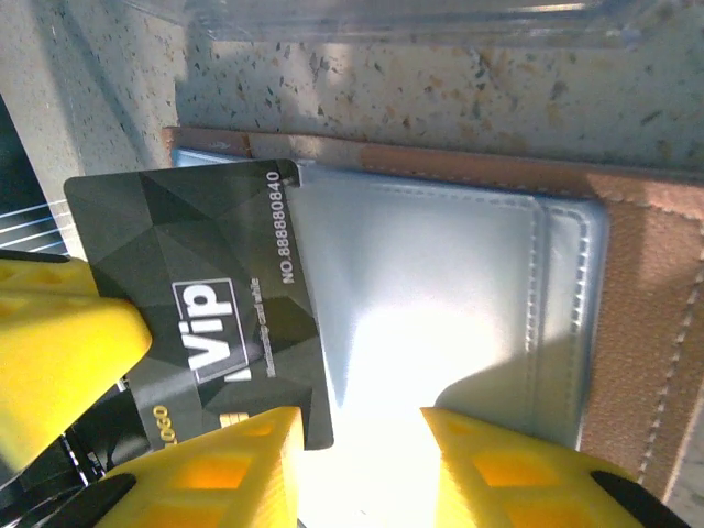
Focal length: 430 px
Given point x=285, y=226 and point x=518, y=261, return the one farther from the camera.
point x=285, y=226
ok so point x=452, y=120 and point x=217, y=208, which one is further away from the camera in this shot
point x=217, y=208
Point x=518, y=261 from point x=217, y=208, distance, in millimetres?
68
